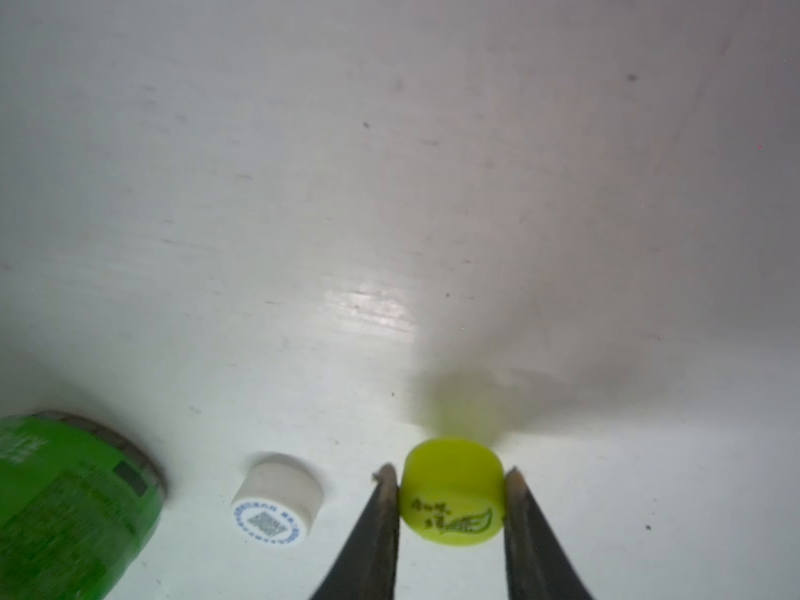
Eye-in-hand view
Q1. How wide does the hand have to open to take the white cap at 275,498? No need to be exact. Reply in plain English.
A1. Maybe 3 cm.

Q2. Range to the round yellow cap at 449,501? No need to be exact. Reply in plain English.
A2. The camera is 9 cm from the round yellow cap at 449,501.

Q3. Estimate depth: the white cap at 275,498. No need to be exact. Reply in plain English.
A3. Estimated at 12 cm.

